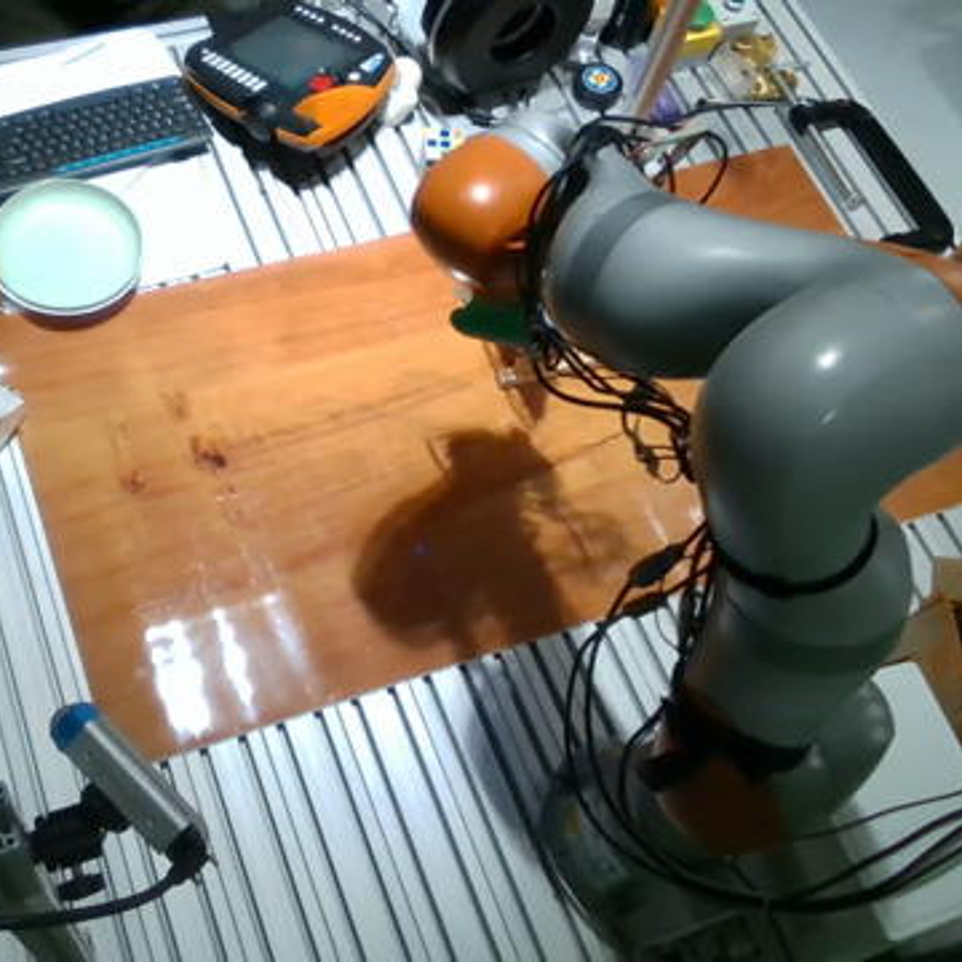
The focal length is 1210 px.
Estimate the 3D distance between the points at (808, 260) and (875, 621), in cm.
24.9
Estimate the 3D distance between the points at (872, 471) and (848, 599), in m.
0.12
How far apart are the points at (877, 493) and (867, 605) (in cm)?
11.1
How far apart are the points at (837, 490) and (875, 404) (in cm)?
5.5
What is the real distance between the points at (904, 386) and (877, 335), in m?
0.03
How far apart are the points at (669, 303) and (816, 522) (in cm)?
19.3
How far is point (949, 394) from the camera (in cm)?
71.3
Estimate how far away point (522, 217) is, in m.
1.00
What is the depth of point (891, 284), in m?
0.73
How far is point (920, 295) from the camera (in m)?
0.73
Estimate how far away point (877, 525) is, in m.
0.80
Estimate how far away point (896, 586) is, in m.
0.82
